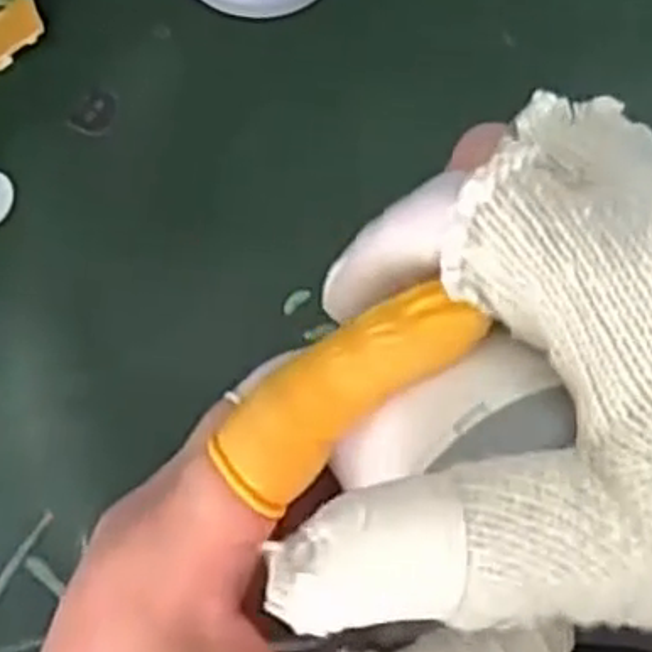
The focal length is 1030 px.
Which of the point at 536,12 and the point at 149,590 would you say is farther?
the point at 536,12

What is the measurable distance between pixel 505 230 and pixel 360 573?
6.5 cm

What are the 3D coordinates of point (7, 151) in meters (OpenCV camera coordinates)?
(-0.096, -0.053, 0.320)

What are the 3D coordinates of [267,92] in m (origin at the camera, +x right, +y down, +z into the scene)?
(-0.018, -0.074, 0.322)

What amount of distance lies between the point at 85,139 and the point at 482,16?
0.423 ft

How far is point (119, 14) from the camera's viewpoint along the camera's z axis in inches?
12.64

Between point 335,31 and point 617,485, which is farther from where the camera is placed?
point 335,31

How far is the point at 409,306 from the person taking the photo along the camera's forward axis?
7.70 inches

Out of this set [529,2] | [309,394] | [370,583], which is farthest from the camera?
[529,2]

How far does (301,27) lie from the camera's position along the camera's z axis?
0.32 metres

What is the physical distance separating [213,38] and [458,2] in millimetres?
79

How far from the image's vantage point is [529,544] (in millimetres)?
171

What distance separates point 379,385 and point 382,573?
4.0 cm

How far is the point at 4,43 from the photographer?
32.4cm

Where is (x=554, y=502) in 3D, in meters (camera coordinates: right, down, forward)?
(0.038, 0.029, 0.174)

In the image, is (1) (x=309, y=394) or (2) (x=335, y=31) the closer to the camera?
(1) (x=309, y=394)

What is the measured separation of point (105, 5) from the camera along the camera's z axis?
0.32 meters

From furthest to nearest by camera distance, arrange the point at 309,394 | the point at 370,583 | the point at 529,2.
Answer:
1. the point at 529,2
2. the point at 309,394
3. the point at 370,583

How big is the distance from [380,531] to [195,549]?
0.152ft

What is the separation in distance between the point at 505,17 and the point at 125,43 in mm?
119

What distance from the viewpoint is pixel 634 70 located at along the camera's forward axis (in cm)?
31.7

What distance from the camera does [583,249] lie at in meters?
0.18

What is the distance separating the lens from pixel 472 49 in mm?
319
